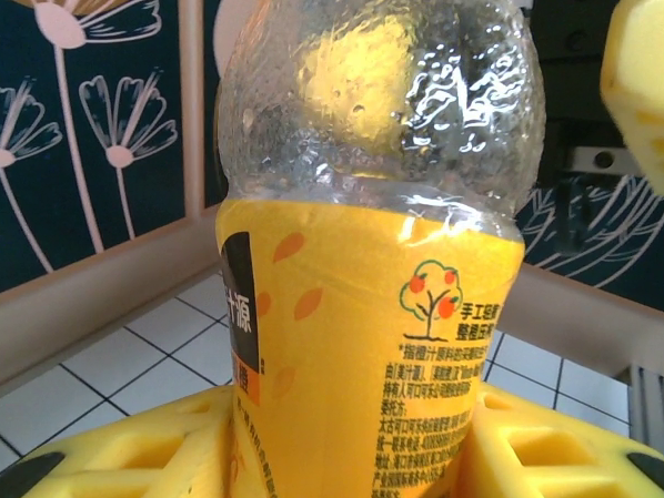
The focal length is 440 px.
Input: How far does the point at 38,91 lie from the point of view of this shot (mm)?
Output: 488 millimeters
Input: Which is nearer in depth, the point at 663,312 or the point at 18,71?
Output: the point at 18,71
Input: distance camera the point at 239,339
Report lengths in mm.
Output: 72 millimeters
